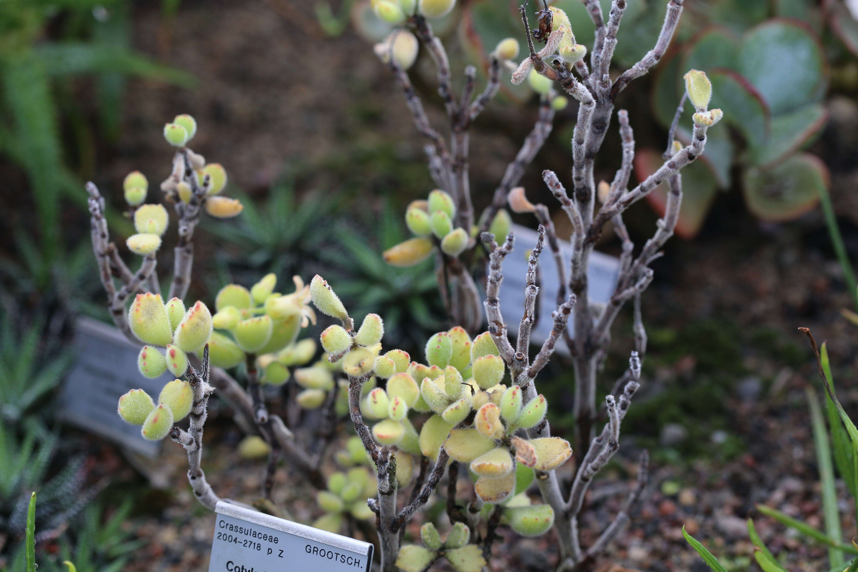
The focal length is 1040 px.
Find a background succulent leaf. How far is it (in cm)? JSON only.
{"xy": [783, 64], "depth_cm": 68.9}
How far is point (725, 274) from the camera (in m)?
0.767
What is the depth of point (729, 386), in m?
0.679
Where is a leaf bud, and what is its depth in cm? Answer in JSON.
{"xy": [530, 519], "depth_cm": 45.7}
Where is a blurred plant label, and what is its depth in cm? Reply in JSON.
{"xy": [105, 385], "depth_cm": 63.8}
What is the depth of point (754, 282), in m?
0.756
